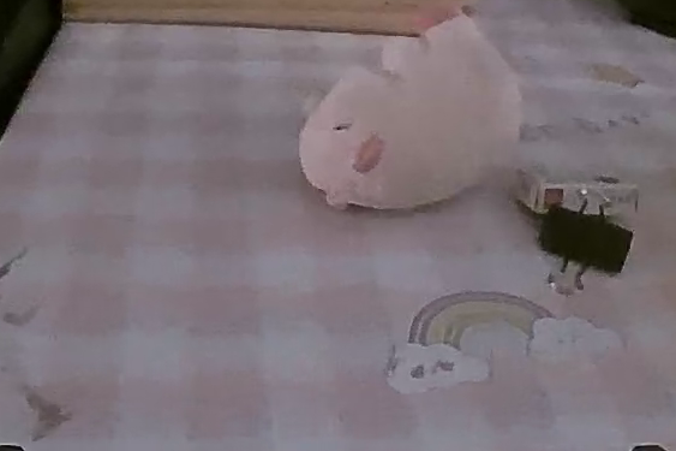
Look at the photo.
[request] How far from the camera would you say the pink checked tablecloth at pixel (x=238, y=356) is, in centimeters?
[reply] approximately 32.7 centimetres
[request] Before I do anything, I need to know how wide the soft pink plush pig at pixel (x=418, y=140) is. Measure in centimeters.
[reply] approximately 7.8 centimetres
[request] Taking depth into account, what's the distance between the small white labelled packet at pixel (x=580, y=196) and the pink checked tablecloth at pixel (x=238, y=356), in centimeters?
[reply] approximately 20.7 centimetres
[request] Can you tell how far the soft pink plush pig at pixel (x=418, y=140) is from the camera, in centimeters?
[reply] approximately 38.7 centimetres
